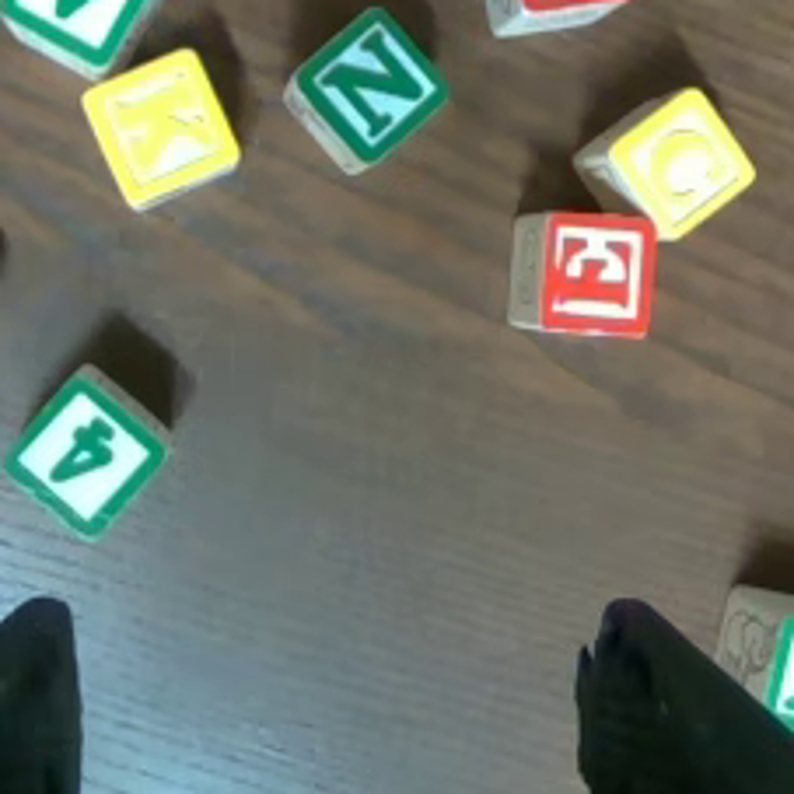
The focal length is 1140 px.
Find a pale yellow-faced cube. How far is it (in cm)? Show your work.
Position in the image: (155, 106)
Opposite edges: (137, 71), (188, 190)
Size in the image = √((188 - 137)² + (190 - 71)²) = 129 px
Physical size ≈ 3.1 cm
Depth = focal length · physical size / size in the image = 1140 · 3.1 / 129 = 27.4 cm
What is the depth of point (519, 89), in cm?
31.7
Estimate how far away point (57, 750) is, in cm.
9.0
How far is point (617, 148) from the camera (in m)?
0.289
